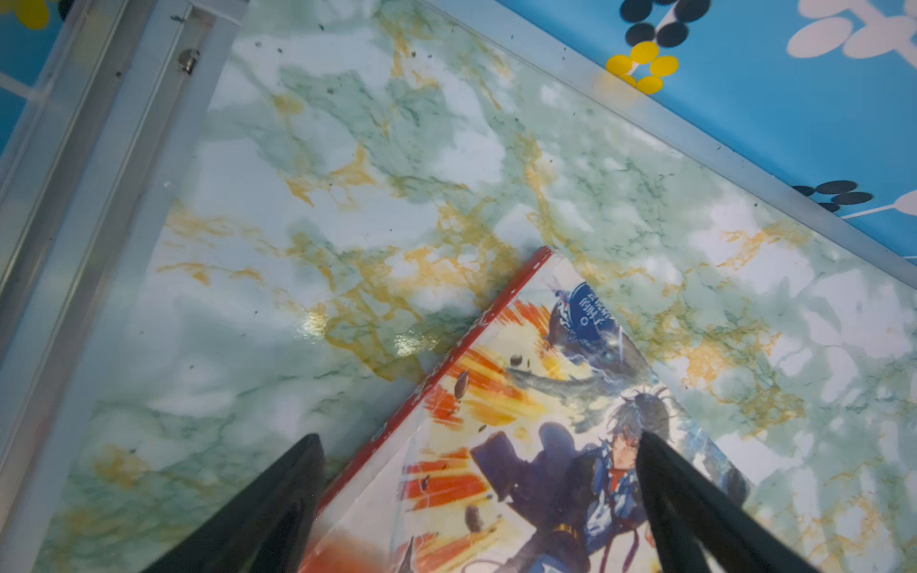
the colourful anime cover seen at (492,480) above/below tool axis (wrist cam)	down: 4.1 centimeters
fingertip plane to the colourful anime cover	1.7 centimeters
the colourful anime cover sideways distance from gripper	right: 0.7 centimeters
